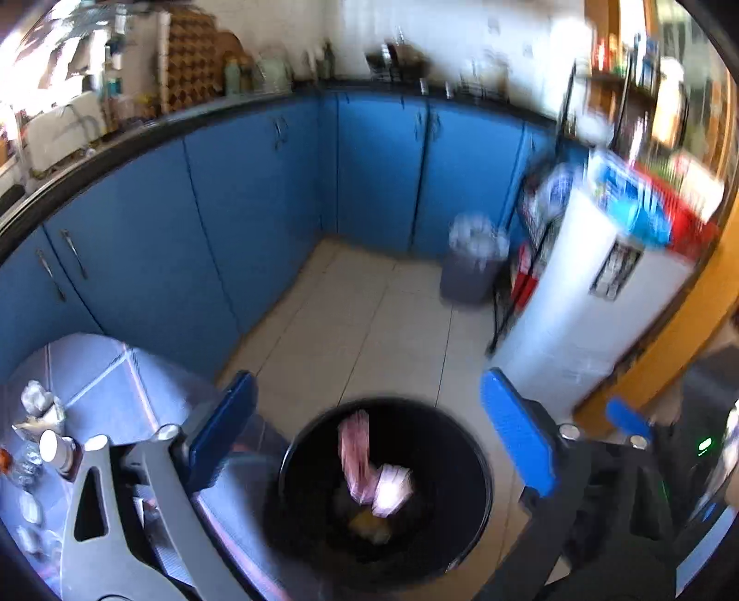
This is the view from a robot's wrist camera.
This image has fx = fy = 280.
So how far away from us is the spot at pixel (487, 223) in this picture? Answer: The spot at pixel (487, 223) sits about 1103 millimeters away.
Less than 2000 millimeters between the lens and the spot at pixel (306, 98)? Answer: Yes.
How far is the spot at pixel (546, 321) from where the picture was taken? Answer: About 585 millimeters from the camera.
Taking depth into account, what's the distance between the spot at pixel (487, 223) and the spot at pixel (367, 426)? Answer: 1040 millimeters
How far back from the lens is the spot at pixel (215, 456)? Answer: I'd estimate 70 millimeters.
